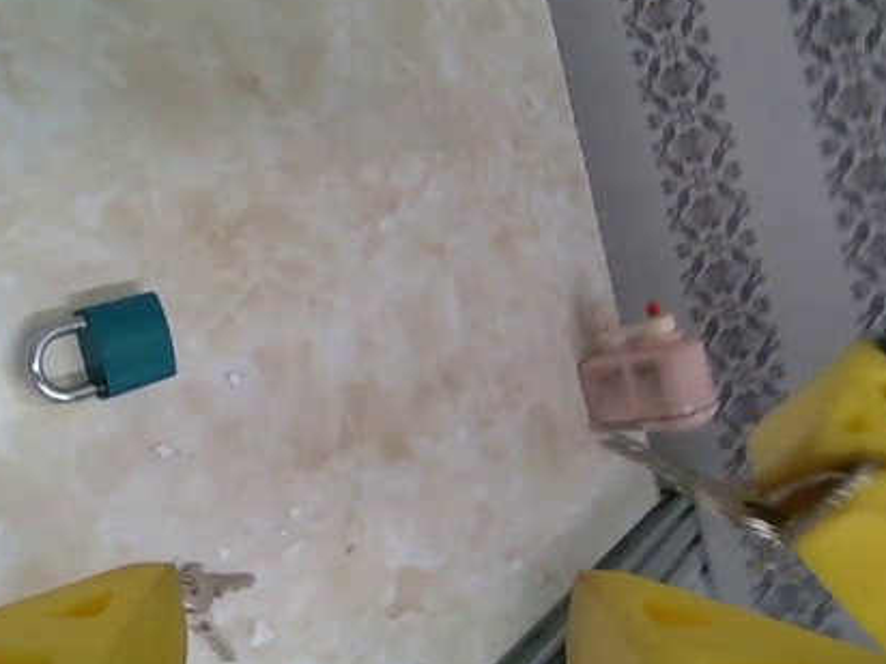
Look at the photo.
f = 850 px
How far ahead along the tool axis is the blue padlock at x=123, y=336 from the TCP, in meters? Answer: 0.226 m
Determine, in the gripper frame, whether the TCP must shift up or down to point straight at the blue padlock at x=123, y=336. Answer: down
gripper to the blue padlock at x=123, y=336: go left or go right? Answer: left
